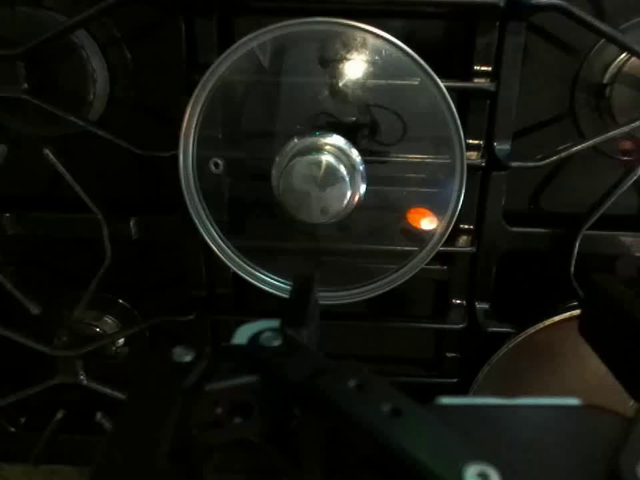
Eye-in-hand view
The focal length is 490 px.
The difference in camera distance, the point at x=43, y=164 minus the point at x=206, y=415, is 284mm.
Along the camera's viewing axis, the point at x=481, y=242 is 372mm out.
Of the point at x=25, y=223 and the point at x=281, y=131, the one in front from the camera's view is the point at x=281, y=131.
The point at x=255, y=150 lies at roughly 356mm from the camera.
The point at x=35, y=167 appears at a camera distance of 397mm.
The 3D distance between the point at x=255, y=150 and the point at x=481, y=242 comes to 185mm.
